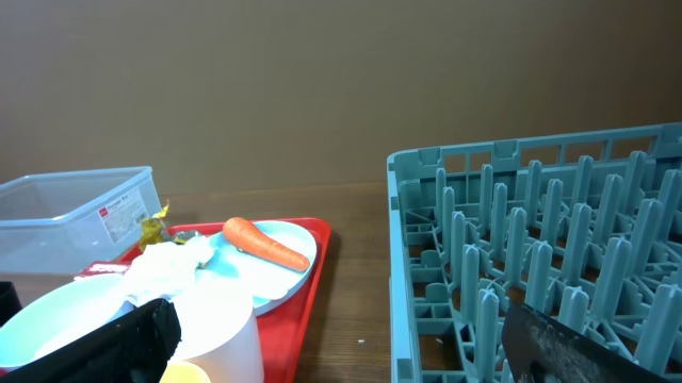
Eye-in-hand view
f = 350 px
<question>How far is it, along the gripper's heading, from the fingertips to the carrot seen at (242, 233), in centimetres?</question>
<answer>Around 31.9 cm to go.</answer>
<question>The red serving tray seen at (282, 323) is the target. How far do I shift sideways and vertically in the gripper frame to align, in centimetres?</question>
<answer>The sideways and vertical offset from the gripper's axis to the red serving tray seen at (282, 323) is 5.6 cm to the left and 19.5 cm down.</answer>
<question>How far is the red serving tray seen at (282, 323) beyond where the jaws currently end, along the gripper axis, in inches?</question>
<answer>The red serving tray seen at (282, 323): 7.4 in.</answer>
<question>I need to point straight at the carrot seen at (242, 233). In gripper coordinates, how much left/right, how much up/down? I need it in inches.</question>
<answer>The alignment correction needed for the carrot seen at (242, 233) in the gripper's frame is 5.0 in to the left and 6.7 in down.</answer>
